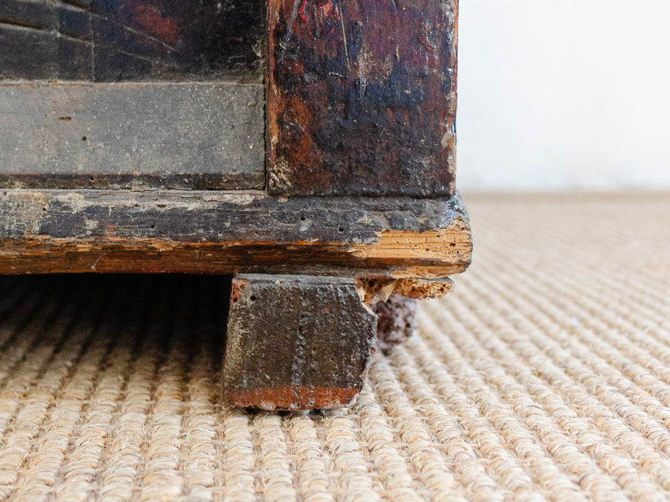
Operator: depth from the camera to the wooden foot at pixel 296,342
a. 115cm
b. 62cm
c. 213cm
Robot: b
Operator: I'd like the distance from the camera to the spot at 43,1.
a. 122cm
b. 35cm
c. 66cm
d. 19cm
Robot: c
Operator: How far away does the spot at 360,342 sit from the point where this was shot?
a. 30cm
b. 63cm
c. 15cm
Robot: b
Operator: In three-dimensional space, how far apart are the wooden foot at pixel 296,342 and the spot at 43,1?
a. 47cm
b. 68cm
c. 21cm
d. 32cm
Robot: c
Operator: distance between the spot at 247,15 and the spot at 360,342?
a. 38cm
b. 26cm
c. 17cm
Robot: c
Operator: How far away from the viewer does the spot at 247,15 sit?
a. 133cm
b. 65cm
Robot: b
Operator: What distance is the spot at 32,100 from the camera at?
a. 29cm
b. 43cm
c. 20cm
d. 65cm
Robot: d
